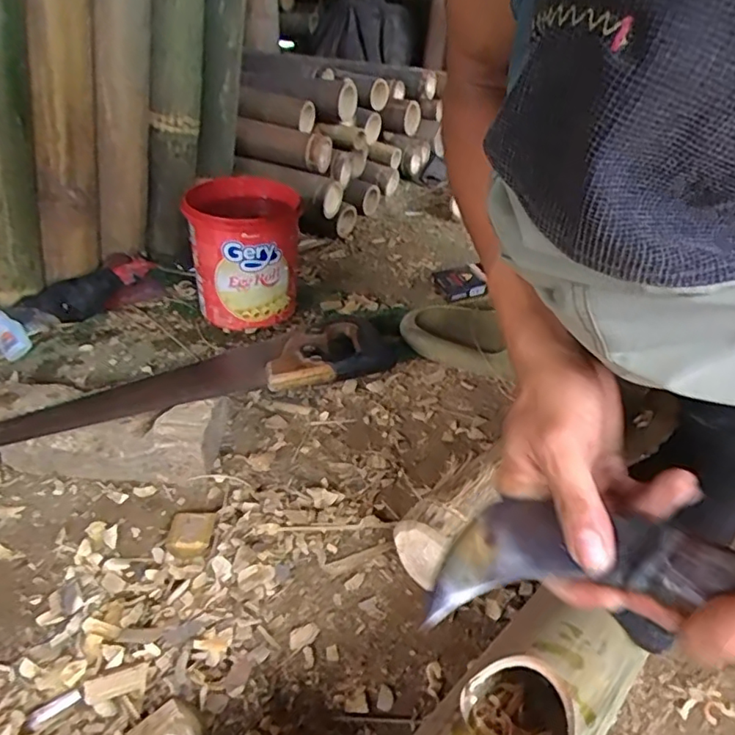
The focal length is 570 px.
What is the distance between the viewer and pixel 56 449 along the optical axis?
1.678 feet

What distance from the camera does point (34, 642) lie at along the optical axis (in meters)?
0.414

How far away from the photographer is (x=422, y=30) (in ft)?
4.936

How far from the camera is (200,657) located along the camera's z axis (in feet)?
1.318

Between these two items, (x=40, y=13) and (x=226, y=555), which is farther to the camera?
(x=40, y=13)

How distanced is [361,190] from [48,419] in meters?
0.769

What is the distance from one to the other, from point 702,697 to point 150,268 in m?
0.755

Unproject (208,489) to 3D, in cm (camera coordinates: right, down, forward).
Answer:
(-14.7, 11.3, 53.1)

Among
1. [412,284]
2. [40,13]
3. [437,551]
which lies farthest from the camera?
[412,284]

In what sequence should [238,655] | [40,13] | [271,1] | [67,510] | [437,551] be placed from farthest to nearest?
[271,1], [40,13], [67,510], [437,551], [238,655]

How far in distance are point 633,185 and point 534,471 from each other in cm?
16.3

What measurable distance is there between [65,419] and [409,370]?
1.203ft

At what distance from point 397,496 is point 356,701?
18.1cm

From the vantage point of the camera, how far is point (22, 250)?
2.303 feet

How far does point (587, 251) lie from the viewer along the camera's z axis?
197 millimetres

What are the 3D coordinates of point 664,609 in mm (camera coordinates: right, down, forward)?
(138, 112, 265)

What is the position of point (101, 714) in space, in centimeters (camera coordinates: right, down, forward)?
(-17.4, 22.8, 37.5)

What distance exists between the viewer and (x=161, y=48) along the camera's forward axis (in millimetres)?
775

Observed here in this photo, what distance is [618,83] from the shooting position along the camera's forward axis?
0.159m

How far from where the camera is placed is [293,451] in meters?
0.581

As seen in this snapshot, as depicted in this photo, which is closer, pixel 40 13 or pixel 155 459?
pixel 155 459

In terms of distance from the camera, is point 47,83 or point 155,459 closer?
point 155,459

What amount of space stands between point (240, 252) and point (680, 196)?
0.562 metres
